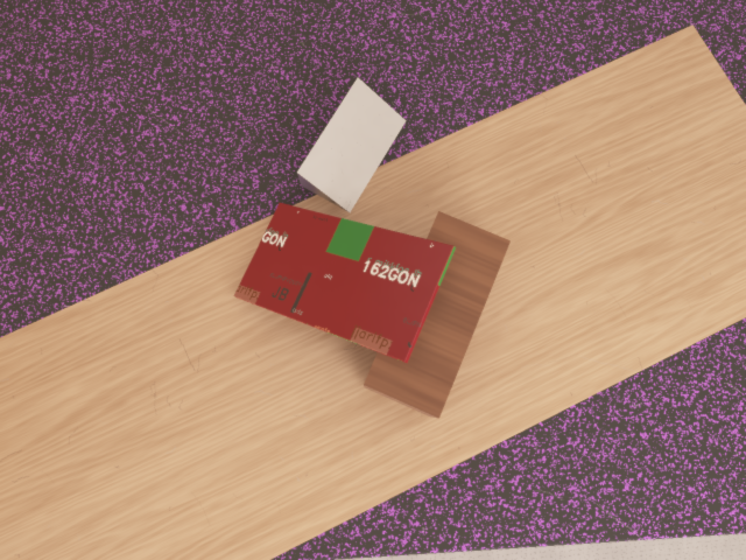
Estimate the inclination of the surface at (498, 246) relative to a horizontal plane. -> 0 degrees
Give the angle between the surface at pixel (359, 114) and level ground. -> 32 degrees
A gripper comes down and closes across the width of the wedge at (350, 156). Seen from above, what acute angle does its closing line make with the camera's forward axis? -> 60 degrees
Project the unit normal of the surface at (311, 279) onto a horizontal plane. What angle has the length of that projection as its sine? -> 28 degrees
